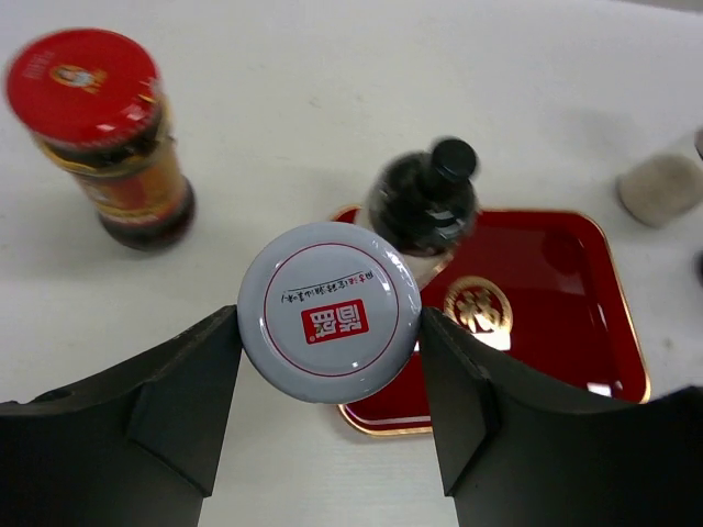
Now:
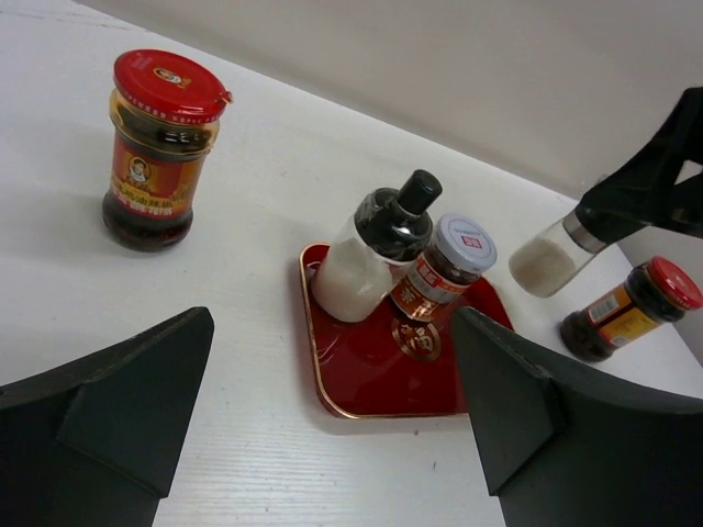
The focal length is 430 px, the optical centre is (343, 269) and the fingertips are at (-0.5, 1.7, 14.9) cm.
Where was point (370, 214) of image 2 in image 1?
[381, 205]
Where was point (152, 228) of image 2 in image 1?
[146, 233]
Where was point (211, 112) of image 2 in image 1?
[134, 120]
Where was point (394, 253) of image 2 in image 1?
[416, 252]
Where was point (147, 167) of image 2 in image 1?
[101, 189]
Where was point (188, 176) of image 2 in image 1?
[153, 182]
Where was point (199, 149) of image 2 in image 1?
[148, 154]
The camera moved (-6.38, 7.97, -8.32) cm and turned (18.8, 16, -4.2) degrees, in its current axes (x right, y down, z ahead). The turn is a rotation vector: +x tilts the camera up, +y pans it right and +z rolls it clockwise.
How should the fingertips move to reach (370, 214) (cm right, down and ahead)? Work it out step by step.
Match in image 1: (381, 205)
Lens distortion: small
Corrected for the turn = (381, 205) rotated by (-18.8, -16, 4.2) degrees = (258, 347)
Parallax in y = 347 - 214 = 133 px
Pixels from centre = 347 - 269 = 78 px
Depth = (focal length * move down - pixels from centre * move ahead) / parallax = (430 * 7.97 - 78 * (-8.32)) / 133 = (3427.1 - (-648.96)) / 133 = 4076.06 / 133 = 30.6 cm
Right of the camera = (x - centre x) * depth / focal length = (370 - 343) * 30.6 / 430 = 1.9 cm
Down from the camera = (y - centre y) * depth / focal length = (214 - 269) * 30.6 / 430 = -3.9 cm
From the fingertips = (right, down, depth) - fingertips = (1.9, -3.9, 30.6) - (-0.5, 1.7, 14.9) = (2.4, -5.6, 15.7) cm
Between the fingers? no
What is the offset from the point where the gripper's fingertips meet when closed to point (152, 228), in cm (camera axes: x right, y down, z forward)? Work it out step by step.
Match in image 1: (146, 233)
Lens distortion: small
Corrected for the turn = (146, 233) rotated by (-18.8, -16, 4.2) degrees = (-35, 361)
Parallax in x = -35 - 152 = -187 px
Pixels from centre = -35 - 343 = -378 px
Depth = (focal length * move right - pixels from centre * move ahead) / parallax = (430 * (-6.38) - (-378) * (-8.32)) / (-187) = (-2743.4 - 3144.96) / (-187) = -5888.36 / (-187) = 31.5 cm
Right of the camera: about -14.1 cm
Down from the camera: about -3.0 cm
From the fingertips = (right, down, depth) - fingertips = (-14.1, -3.0, 31.5) - (-0.5, 1.7, 14.9) = (-13.6, -4.7, 16.6) cm
Between the fingers? no
